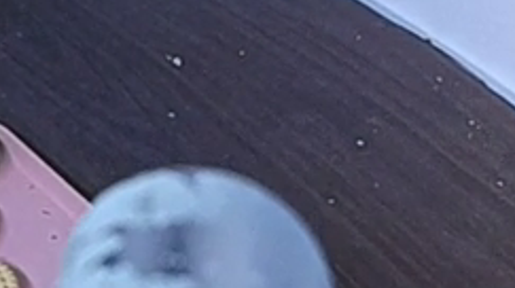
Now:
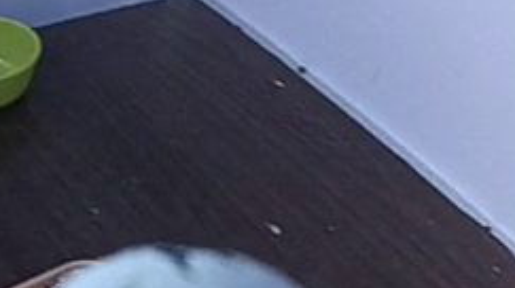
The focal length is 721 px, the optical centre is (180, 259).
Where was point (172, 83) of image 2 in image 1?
out of view
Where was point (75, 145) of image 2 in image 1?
out of view
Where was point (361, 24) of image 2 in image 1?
out of view
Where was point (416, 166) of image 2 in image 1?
out of view
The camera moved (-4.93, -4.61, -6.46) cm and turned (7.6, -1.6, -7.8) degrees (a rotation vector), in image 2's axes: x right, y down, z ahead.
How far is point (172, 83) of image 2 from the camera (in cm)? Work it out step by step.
In image 1: out of view, so can't triangulate
Depth by eye ≈ 68.6 cm
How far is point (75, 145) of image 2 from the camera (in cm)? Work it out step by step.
In image 1: out of view, so can't triangulate
Depth by eye ≈ 60.7 cm
